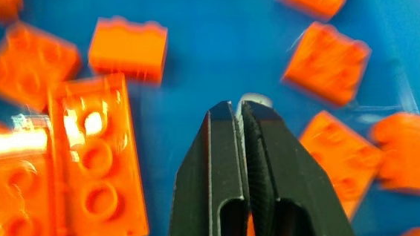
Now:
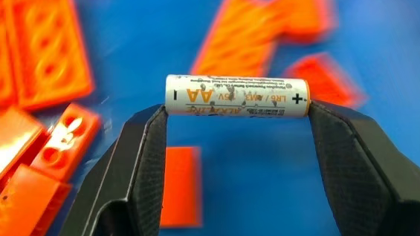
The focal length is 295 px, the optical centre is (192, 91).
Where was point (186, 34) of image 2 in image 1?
hidden
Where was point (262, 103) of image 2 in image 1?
out of view
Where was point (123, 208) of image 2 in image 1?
on the gripper
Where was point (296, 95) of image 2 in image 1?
out of view
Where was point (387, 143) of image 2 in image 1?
on the gripper
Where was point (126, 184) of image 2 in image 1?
on the gripper
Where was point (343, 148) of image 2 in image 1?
on the gripper
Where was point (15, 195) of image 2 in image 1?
out of view
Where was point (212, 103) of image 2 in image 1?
out of view
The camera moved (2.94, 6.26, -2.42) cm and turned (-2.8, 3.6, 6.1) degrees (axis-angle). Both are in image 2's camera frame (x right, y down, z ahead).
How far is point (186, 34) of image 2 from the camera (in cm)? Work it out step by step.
Same point in image 1: hidden, so can't triangulate
Depth by eye ≈ 14.4 cm
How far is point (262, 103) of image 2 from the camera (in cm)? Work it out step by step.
Same point in image 1: out of view, so can't triangulate
Depth by eye ≈ 9.8 cm
